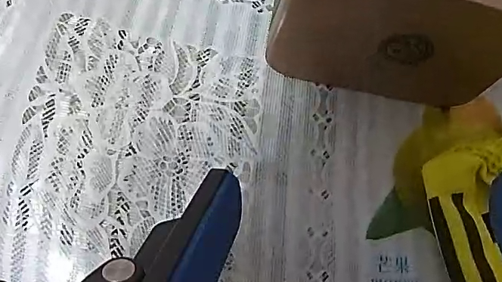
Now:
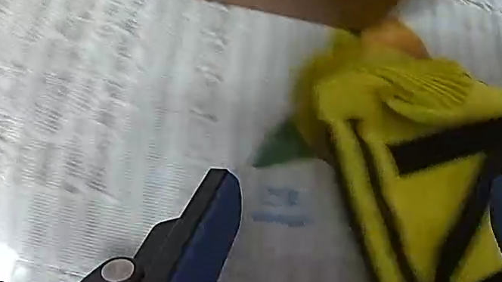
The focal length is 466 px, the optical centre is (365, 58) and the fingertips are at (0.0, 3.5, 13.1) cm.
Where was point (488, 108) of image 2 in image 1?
out of view
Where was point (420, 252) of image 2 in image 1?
out of view
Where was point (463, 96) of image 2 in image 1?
out of view
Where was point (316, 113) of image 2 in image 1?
[425, 191]
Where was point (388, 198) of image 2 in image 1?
[485, 260]
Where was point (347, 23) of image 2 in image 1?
[440, 102]
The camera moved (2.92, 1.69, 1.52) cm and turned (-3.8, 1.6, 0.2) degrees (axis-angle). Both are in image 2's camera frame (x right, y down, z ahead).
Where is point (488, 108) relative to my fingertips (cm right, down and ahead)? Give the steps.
In image 1: out of view, so can't triangulate
Estimated depth: about 14.8 cm
Right of the camera = (x - centre x) * depth / focal length = (488 - 365) * 14.8 / 466 = 3.9 cm
Down from the camera = (y - centre y) * depth / focal length = (108 - 58) * 14.8 / 466 = 1.6 cm
From the fingertips = (right, down, depth) - fingertips = (3.9, 1.6, 14.8) - (0.0, 3.5, 13.1) = (3.9, -1.9, 1.7) cm
Would closing now pinch that exact spot? no
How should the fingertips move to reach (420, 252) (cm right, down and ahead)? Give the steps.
In image 1: out of view, so can't triangulate
Estimated depth: about 12.1 cm
Right of the camera: about 1.5 cm
Down from the camera: about 5.4 cm
From the fingertips = (right, down, depth) - fingertips = (1.5, 5.4, 12.1) - (0.0, 3.5, 13.1) = (1.5, 1.9, -1.0) cm
Would closing now pinch that exact spot? maybe
